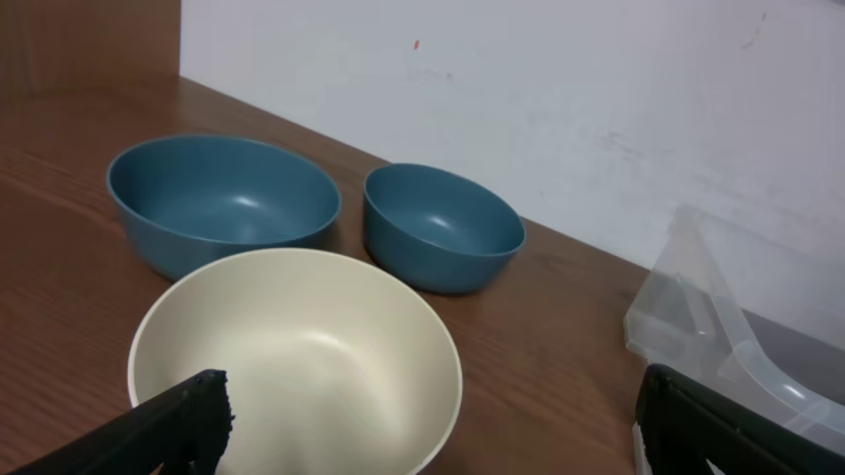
Distance of the dark blue bowl at (221, 197) from the gripper fingertips? Round it. Don't use digits.
Answer: Thirty-seven centimetres.
